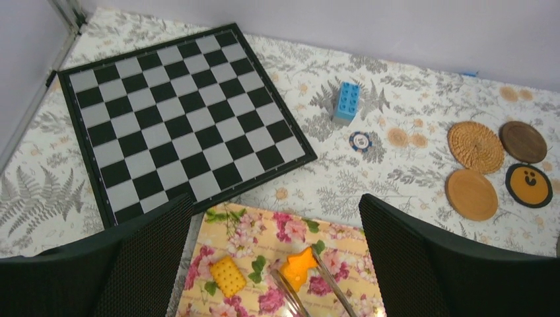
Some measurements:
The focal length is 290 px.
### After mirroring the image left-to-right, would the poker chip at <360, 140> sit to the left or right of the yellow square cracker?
left

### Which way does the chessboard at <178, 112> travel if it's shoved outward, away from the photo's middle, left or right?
left

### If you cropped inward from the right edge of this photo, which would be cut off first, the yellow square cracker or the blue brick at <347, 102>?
the blue brick

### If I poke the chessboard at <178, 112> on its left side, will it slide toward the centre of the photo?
yes

